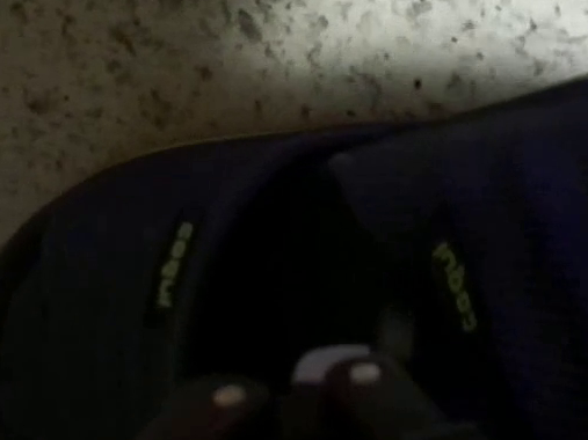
the surface at column 271, row 111 distance from viewpoint = 26 centimetres
the surface at column 430, row 31 distance from viewpoint = 23 centimetres
the surface at column 258, row 71 distance from viewpoint = 26 centimetres
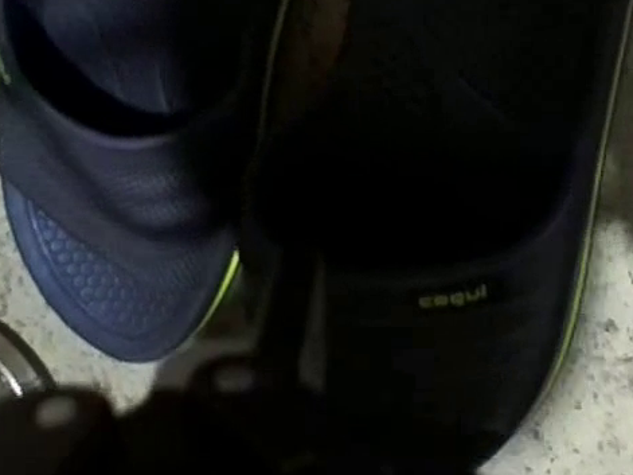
the surface at column 499, row 388 distance from viewpoint = 30 centimetres
the surface at column 171, row 220 distance from viewpoint = 37 centimetres
the surface at column 481, row 123 distance from viewpoint = 30 centimetres
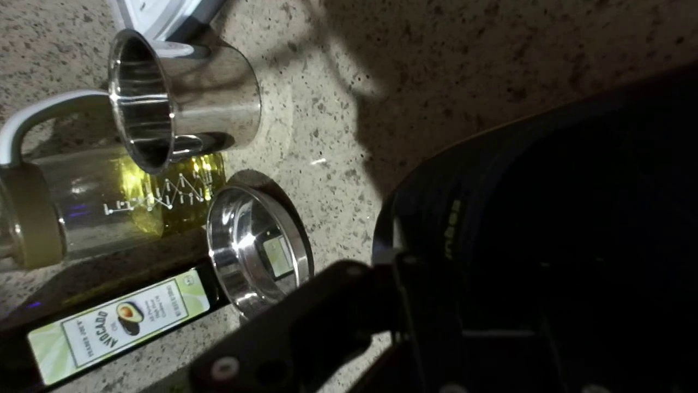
the surface at column 19, row 288 distance from viewpoint = 35 centimetres
the surface at column 274, row 20 distance from viewpoint = 30 centimetres
the surface at column 640, row 54 distance from viewpoint = 17 centimetres
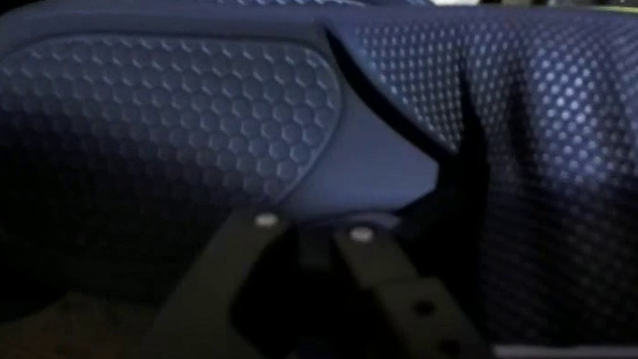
the surface at column 380, row 136 distance from viewpoint = 16 centimetres
the surface at column 516, row 269 distance from viewpoint = 14 centimetres
the surface at column 54, row 115 distance from viewpoint = 17 centimetres
